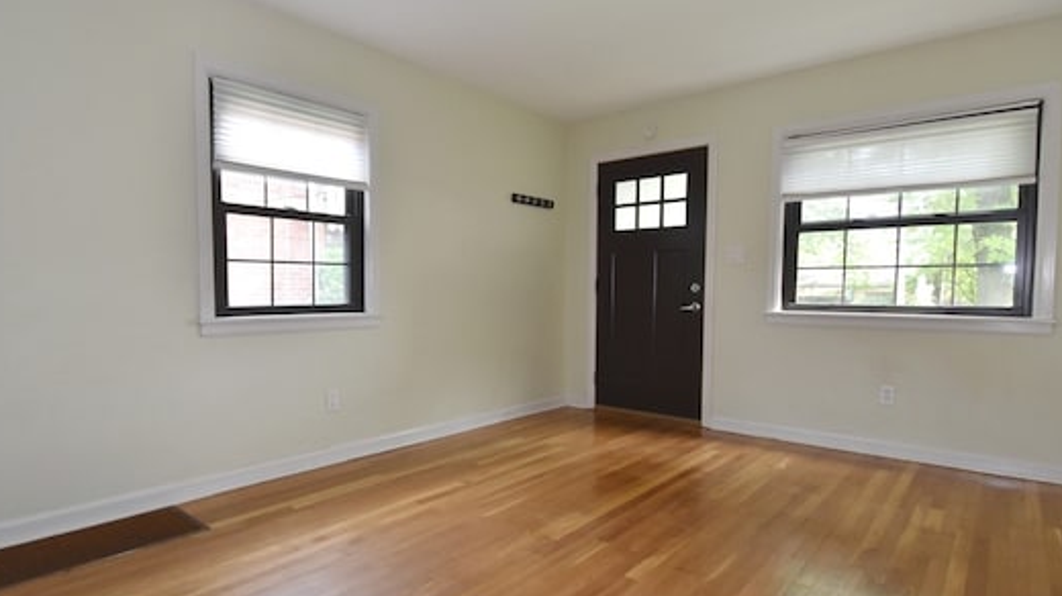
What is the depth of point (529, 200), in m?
4.875
